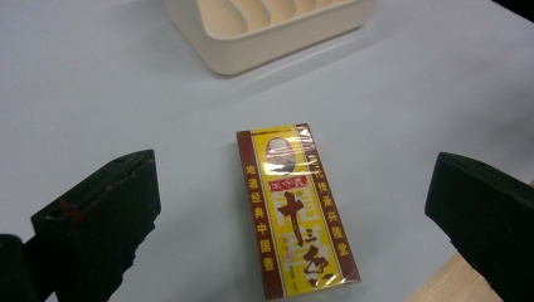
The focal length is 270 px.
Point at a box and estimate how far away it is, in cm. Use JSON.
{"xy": [305, 252], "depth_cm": 17.0}
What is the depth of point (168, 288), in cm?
17.6
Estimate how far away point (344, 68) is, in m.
0.299
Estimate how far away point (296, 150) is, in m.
0.209
